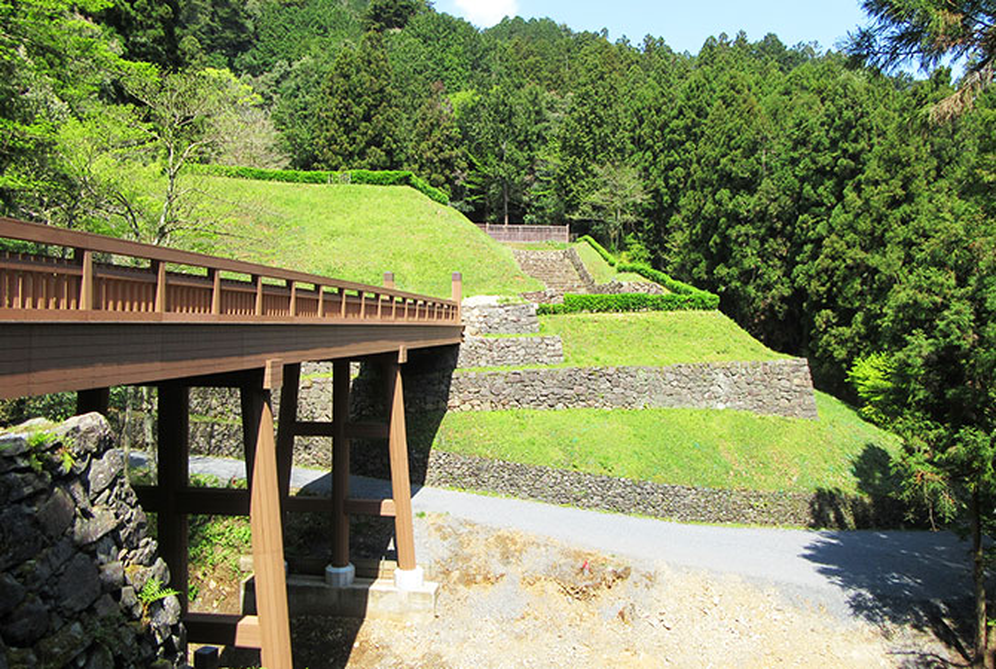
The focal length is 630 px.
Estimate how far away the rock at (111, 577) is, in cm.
547.3
